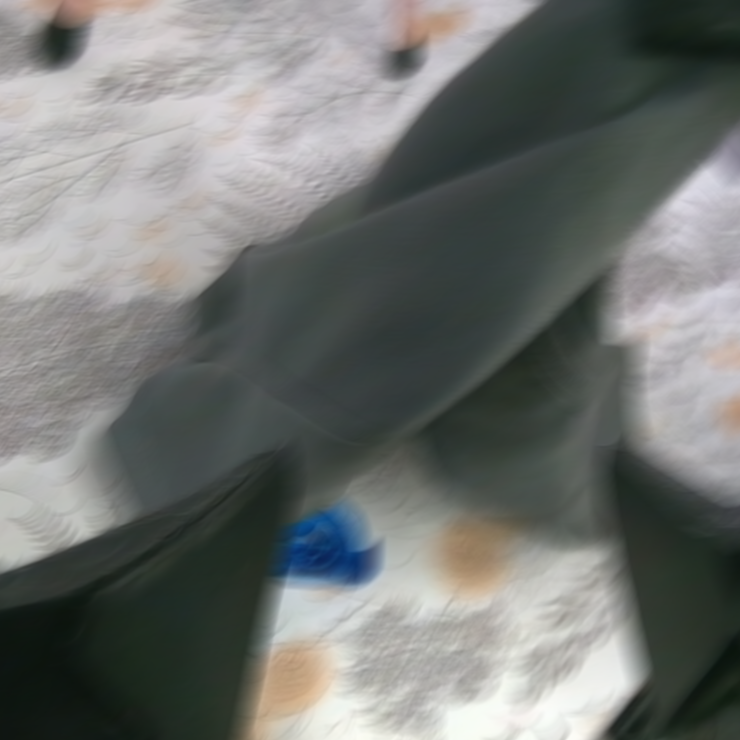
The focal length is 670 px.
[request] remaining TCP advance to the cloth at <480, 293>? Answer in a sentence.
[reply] Counting only the direction the gripper points, the cloth at <480, 293> is ahead of the jaw tips by 0.5 inches.
